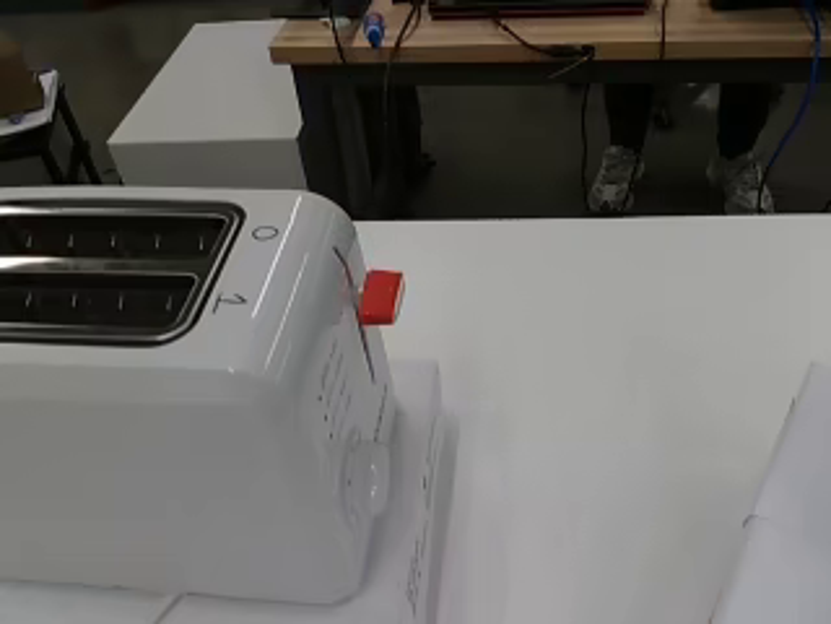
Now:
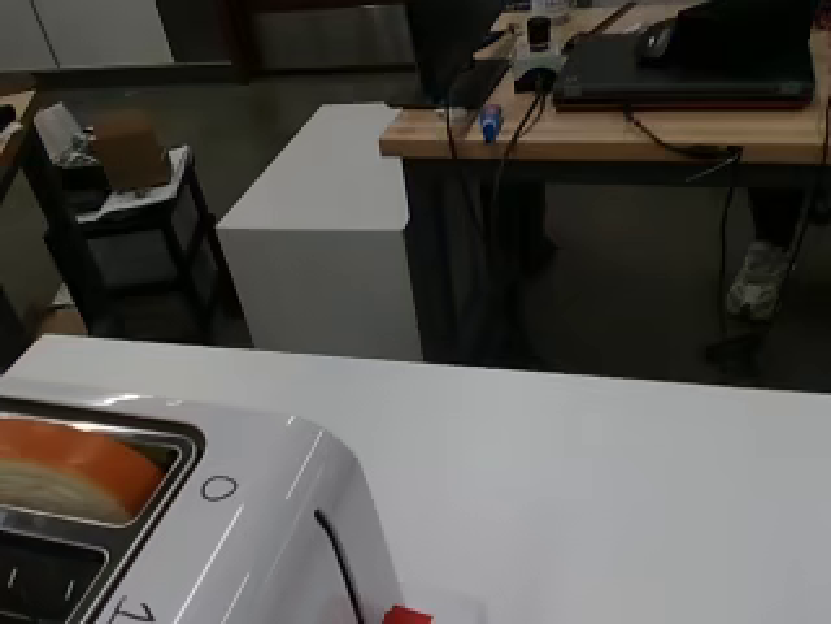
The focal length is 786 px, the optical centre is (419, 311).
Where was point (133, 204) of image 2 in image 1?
[10, 130]
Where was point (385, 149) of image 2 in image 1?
[276, 56]
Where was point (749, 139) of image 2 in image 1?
[599, 39]
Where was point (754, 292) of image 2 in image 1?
[611, 191]
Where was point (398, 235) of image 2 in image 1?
[292, 143]
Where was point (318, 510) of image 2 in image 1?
[334, 246]
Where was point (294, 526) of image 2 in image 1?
[323, 251]
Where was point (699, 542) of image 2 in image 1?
[577, 323]
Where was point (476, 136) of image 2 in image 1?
[361, 42]
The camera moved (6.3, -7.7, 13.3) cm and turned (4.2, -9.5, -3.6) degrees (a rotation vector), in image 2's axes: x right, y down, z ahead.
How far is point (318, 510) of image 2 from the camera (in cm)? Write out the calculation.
Same point in image 1: (334, 246)
Lens distortion: small
Without the rotation = (334, 246) rotated by (-4.2, 9.5, 3.6) degrees = (467, 303)
Disparity in y = 303 − 510 = -207 px
Pixels from centre = 303 − 311 = -8 px
Depth = (focal length × move down − pixels from centre × move ahead) / disparity = (786 × (-7.7) − (-8) × 13.3) / (-207) = (-6052.2 − (-106.4)) / (-207) = -5945.8 / (-207) = 28.7 cm
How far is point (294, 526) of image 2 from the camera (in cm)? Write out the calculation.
Same point in image 1: (323, 251)
Lens distortion: small
Without the rotation = (323, 251) rotated by (-4.2, 9.5, 3.6) degrees = (456, 307)
Disparity in y = 307 − 526 = -219 px
Pixels from centre = 307 − 311 = -4 px
Depth = (focal length × move down − pixels from centre × move ahead) / disparity = (786 × (-7.7) − (-4) × 13.3) / (-219) = (-6052.2 − (-53.2)) / (-219) = -5999 / (-219) = 27.4 cm
